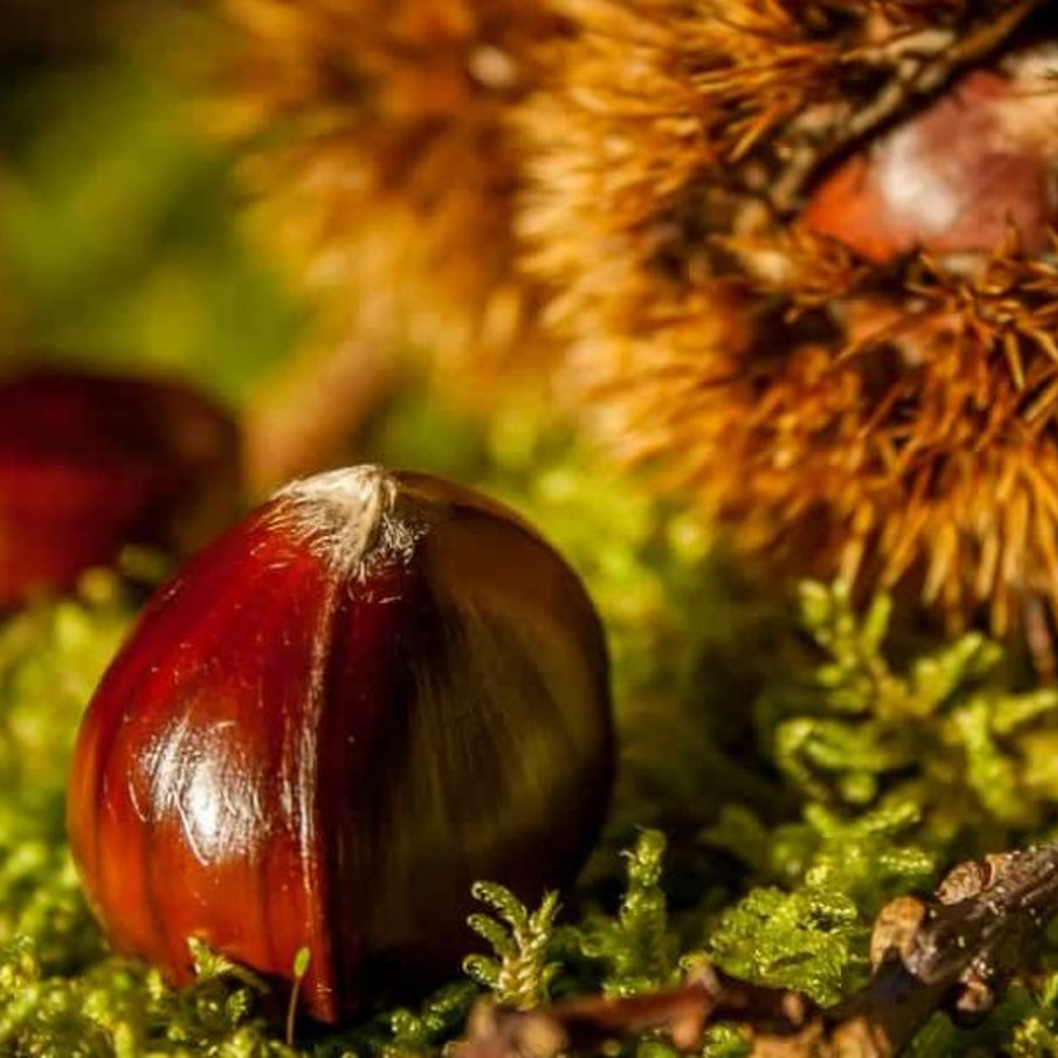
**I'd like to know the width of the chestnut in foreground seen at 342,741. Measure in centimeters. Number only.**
3.0

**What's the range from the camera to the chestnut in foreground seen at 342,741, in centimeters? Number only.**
14.0

